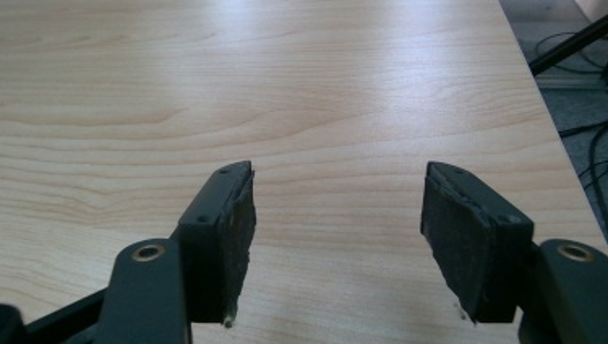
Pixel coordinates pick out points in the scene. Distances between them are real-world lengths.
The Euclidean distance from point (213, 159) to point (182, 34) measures 157mm.
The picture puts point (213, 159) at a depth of 179mm.
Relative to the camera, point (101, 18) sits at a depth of 331mm.
